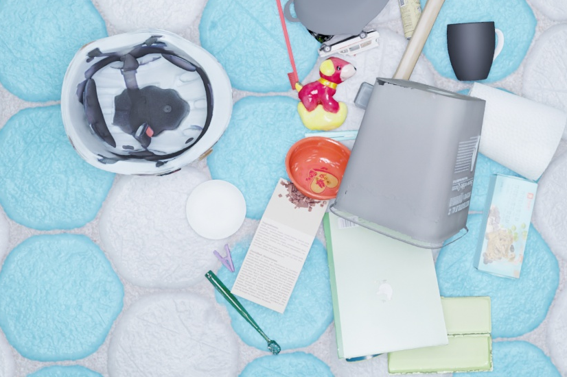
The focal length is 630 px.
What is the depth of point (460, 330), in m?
1.096
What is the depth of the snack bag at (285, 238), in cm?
108.8
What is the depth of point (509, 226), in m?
1.085
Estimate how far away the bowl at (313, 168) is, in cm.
109.3
